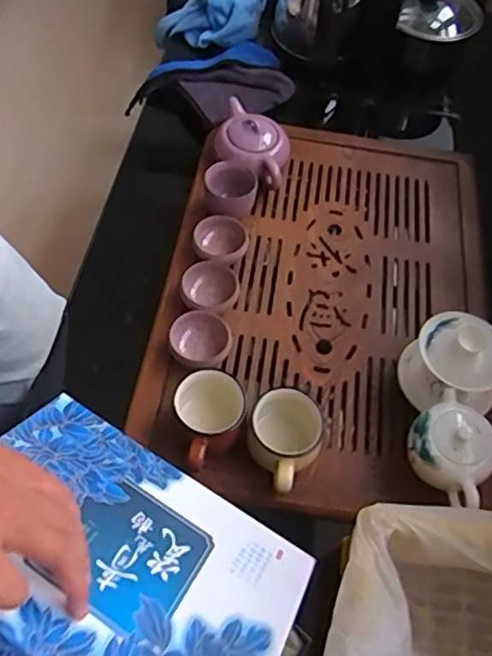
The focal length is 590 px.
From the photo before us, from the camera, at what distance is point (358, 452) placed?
610mm

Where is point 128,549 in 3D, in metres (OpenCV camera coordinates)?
(-0.083, 0.157, 0.421)

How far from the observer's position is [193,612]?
403mm

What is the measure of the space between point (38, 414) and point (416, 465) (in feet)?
1.137

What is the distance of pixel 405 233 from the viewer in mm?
777

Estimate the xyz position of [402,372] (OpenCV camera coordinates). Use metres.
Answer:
(0.172, 0.049, 0.647)

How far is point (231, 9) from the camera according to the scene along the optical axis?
0.927 meters

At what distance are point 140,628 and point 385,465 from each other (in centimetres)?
30.6

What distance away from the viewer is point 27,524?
34.5cm

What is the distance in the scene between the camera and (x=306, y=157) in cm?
82.4

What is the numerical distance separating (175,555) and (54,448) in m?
0.124

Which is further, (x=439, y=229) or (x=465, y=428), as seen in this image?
(x=439, y=229)

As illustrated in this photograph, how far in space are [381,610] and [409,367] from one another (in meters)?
0.277

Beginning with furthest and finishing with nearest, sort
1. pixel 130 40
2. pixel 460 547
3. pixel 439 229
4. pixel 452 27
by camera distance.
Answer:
pixel 130 40 > pixel 452 27 > pixel 439 229 > pixel 460 547

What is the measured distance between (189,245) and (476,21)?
0.607m

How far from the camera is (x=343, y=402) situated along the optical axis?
64.1cm

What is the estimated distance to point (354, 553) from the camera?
1.501 ft

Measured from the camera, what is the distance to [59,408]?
49.4cm

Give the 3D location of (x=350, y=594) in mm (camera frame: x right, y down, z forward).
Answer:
(78, 198, 440)

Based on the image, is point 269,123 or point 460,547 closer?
point 460,547

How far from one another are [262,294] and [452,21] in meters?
0.586

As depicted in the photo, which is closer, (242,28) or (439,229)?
(439,229)

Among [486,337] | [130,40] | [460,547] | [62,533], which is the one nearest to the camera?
[62,533]
